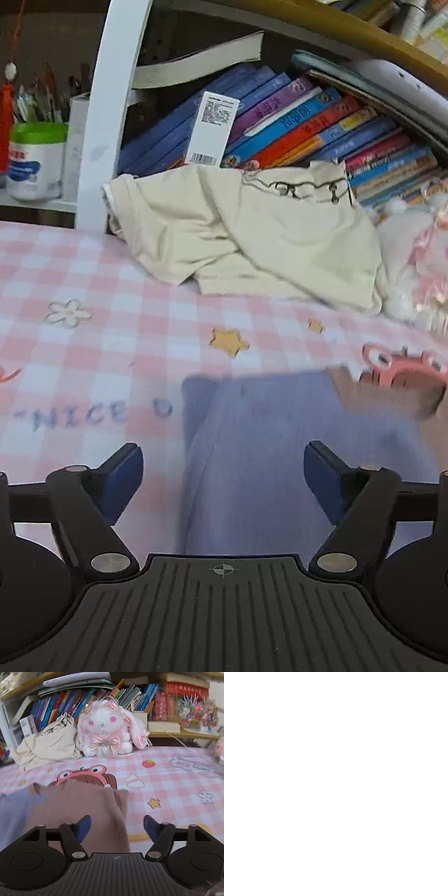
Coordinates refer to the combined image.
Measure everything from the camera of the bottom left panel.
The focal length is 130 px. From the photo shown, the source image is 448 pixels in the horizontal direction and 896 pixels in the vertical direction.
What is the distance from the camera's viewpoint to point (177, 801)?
0.775ft

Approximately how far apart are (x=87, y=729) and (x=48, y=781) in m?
0.188

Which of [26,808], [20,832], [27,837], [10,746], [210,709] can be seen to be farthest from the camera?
[10,746]

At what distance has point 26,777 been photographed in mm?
382

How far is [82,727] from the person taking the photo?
1.161ft

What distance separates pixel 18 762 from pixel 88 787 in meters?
0.384

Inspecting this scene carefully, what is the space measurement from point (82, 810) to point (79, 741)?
0.253 m

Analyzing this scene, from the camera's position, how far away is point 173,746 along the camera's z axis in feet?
1.464

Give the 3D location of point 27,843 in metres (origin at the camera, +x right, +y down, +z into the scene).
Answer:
(-0.050, 0.034, 0.058)

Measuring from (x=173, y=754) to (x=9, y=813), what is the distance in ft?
1.674

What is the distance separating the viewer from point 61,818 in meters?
0.220

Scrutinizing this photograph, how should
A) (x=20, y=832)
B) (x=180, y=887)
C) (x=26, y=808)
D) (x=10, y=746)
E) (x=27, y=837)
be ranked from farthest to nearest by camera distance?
(x=10, y=746)
(x=26, y=808)
(x=20, y=832)
(x=27, y=837)
(x=180, y=887)

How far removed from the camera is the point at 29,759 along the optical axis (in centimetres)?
41.7

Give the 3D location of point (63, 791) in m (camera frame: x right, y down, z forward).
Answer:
(-0.110, 0.017, 0.274)

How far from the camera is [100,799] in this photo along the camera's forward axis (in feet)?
0.781

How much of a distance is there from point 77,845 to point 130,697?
1.610 ft

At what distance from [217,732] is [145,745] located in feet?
1.206

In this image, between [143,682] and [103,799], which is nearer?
[103,799]

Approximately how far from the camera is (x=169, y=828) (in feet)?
0.268

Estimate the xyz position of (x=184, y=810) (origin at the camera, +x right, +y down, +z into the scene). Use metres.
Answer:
(0.139, 0.051, 0.217)

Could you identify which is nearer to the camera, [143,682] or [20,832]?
[20,832]

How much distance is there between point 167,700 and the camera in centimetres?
37.0

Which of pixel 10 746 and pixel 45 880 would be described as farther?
pixel 10 746
